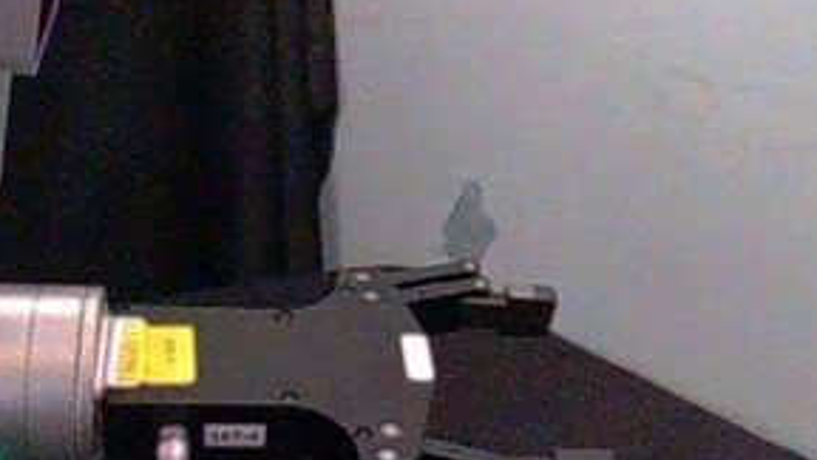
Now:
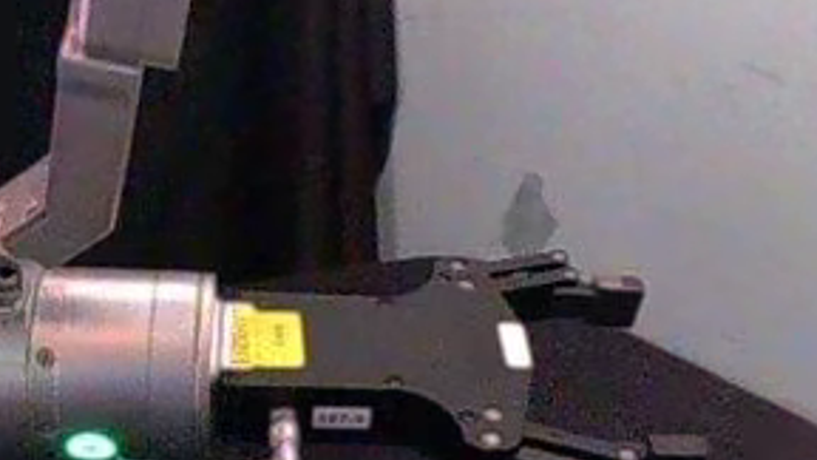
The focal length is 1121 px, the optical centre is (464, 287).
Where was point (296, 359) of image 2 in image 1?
[186, 375]
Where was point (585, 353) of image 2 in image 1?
[522, 362]
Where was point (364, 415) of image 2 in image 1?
[258, 433]
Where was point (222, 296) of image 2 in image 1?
[111, 311]
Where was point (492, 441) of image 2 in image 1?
[388, 458]
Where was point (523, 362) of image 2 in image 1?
[425, 375]
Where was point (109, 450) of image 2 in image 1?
out of view
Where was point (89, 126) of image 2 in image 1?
out of view
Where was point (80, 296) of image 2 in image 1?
out of view
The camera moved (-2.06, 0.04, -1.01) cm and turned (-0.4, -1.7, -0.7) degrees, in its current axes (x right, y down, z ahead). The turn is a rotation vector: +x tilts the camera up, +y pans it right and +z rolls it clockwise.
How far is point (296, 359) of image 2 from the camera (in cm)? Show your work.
Match in image 1: (186, 375)
Lens distortion: small
Corrected for the turn = (186, 375) rotated by (0.4, 1.7, 0.7) degrees = (220, 363)
Parallax in x = 220 - 296 = -76 px
Pixels from centre = 220 - 464 = -244 px
Depth = (focal length · move right - pixels from centre · move ahead) / parallax = (1121 · (-2.06) - (-244) · (-1.01)) / (-76) = (-2309.26 - 246.44) / (-76) = -2555.7 / (-76) = 33.6 cm
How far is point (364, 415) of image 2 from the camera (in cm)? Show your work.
Match in image 1: (258, 433)
Lens distortion: small
Corrected for the turn = (258, 433) rotated by (0.4, 1.7, 0.7) degrees = (291, 422)
Parallax in x = 291 - 364 = -73 px
Pixels from centre = 291 - 464 = -173 px
Depth = (focal length · move right - pixels from centre · move ahead) / parallax = (1121 · (-2.06) - (-173) · (-1.01)) / (-73) = (-2309.26 - 174.73) / (-73) = -2483.99 / (-73) = 34.0 cm
